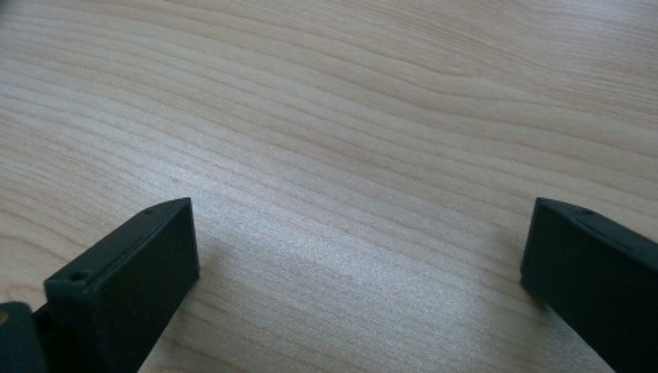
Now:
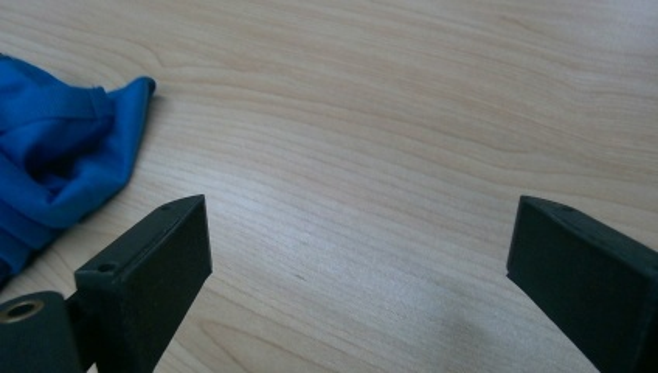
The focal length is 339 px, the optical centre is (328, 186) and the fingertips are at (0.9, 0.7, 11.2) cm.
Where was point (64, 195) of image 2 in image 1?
out of view
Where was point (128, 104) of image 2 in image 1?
out of view
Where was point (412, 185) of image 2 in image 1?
[325, 110]
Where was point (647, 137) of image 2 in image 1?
[605, 63]
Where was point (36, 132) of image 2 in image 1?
out of view
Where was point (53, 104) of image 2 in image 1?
out of view
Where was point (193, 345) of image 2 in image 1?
out of view
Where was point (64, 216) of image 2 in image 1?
out of view
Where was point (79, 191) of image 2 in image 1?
out of view
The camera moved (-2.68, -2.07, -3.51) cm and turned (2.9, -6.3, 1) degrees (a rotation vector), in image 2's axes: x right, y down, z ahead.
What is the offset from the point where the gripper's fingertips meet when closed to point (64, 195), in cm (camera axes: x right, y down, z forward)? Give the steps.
Same point in image 1: out of view, so can't triangulate
Depth ≈ 14.8 cm
Right of the camera ≈ -11.7 cm
Down from the camera ≈ 0.4 cm
From the fingertips = (right, down, depth) − fingertips = (-11.7, 0.4, 14.8) − (0.9, 0.7, 11.2) = (-12.6, -0.3, 3.6) cm
Between the fingers? no
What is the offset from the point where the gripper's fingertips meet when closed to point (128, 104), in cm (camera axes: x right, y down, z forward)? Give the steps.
Same point in image 1: out of view, so can't triangulate
Depth ≈ 18.6 cm
Right of the camera = (x − centre x) × depth / focal length = (128 − 328) × 18.6 / 339 = -11.0 cm
Down from the camera = (y − centre y) × depth / focal length = (104 − 186) × 18.6 / 339 = -4.5 cm
From the fingertips = (right, down, depth) − fingertips = (-11.0, -4.5, 18.6) − (0.9, 0.7, 11.2) = (-11.9, -5.2, 7.4) cm
Between the fingers? no
